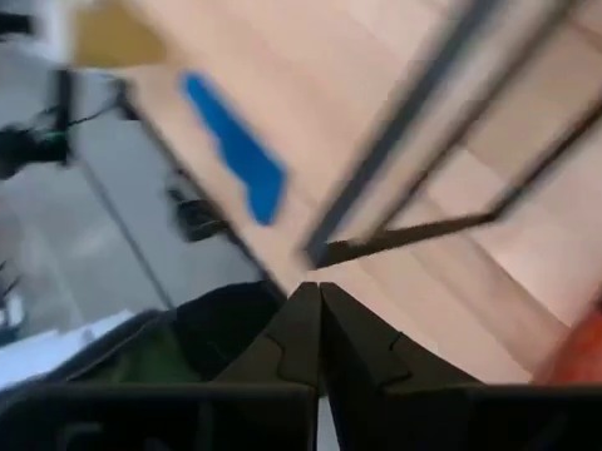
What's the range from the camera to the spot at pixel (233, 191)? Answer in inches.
approximately 19.1 in
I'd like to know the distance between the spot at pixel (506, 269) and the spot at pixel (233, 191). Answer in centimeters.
approximately 30.5 cm
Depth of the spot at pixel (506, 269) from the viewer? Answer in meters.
approximately 0.295 m
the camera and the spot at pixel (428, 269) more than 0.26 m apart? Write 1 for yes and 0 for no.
1
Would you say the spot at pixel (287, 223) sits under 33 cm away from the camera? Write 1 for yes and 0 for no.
0
